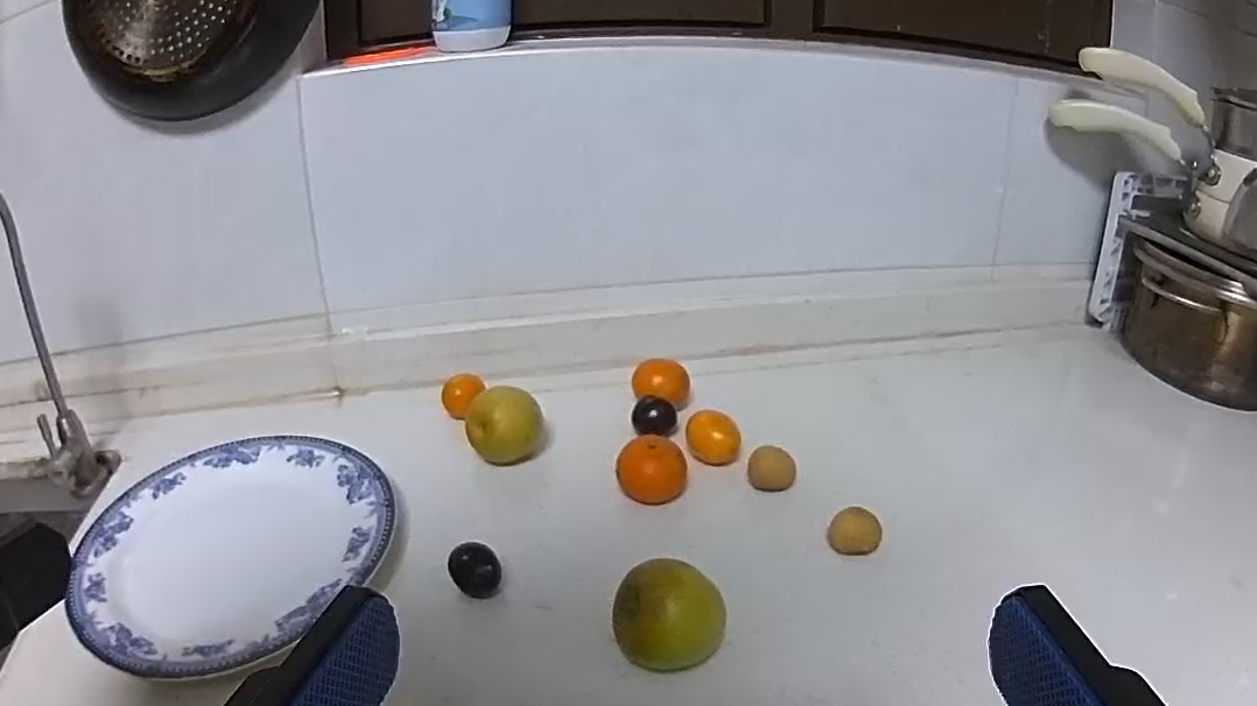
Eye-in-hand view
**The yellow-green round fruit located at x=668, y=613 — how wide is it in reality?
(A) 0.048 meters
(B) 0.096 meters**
A

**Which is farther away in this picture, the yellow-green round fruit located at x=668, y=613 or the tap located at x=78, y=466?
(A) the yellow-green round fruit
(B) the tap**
B

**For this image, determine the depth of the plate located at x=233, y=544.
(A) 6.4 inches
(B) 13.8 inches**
B

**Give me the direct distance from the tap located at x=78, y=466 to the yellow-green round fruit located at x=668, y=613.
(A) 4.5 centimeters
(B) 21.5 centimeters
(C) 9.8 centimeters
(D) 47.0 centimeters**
D

